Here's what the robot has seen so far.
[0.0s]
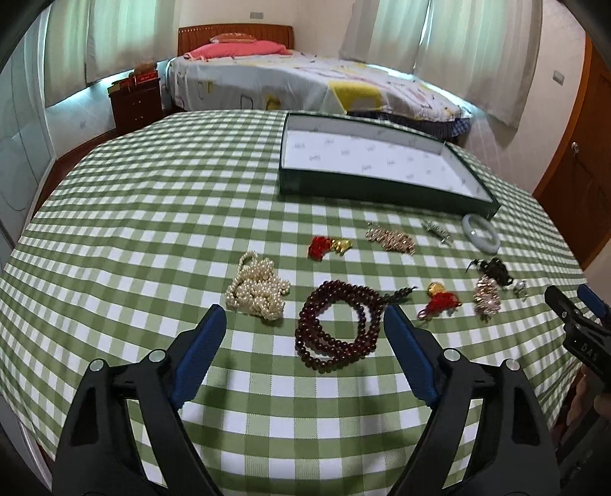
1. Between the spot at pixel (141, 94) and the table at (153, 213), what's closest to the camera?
the table at (153, 213)
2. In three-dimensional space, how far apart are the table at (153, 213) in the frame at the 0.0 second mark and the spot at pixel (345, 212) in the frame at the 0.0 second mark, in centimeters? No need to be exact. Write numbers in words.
twenty-one centimetres
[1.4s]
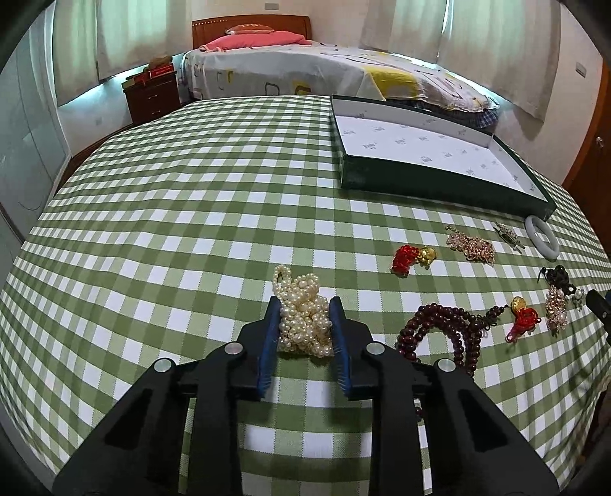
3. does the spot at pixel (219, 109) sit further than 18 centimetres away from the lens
yes
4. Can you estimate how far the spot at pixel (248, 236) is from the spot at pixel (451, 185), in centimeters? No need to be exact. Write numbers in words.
nineteen centimetres
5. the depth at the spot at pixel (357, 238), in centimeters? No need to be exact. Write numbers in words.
seventeen centimetres
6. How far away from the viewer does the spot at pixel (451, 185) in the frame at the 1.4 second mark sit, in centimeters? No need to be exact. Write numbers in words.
nineteen centimetres
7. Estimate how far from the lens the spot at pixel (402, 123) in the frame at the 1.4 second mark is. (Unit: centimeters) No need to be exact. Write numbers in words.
thirty-three centimetres
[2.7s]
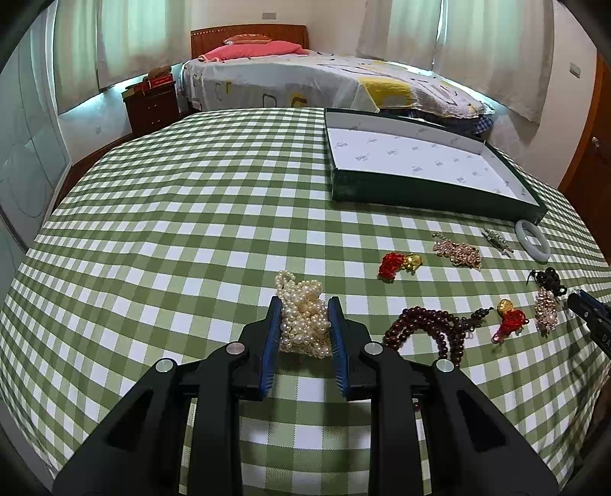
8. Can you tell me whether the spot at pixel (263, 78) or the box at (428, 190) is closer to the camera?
the box at (428, 190)
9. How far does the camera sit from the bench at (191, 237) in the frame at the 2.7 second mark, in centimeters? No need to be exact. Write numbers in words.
eighteen centimetres
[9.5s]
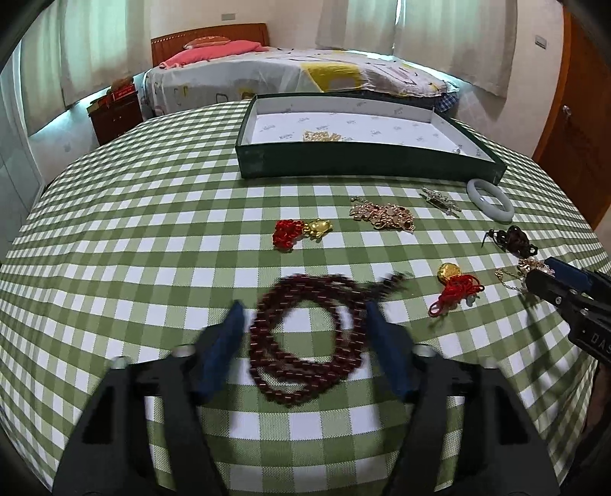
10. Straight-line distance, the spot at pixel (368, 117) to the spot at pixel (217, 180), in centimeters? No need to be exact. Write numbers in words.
twenty-seven centimetres
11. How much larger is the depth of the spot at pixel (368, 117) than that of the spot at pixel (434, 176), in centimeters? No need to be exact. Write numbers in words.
twelve centimetres
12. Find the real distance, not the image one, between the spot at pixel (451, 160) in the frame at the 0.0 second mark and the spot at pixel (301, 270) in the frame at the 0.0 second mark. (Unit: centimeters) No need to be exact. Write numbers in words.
thirty-nine centimetres
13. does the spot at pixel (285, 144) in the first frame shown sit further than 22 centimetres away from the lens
yes
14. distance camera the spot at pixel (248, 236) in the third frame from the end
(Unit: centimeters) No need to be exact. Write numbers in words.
sixteen centimetres
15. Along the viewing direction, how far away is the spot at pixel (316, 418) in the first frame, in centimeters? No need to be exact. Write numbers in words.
twelve centimetres
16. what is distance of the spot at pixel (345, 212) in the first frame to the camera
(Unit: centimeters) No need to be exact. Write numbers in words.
twenty-five centimetres
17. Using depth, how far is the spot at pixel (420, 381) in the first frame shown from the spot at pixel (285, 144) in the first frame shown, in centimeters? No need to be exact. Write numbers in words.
thirty-three centimetres
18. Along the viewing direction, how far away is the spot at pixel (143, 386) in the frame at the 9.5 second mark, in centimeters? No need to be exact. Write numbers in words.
six centimetres
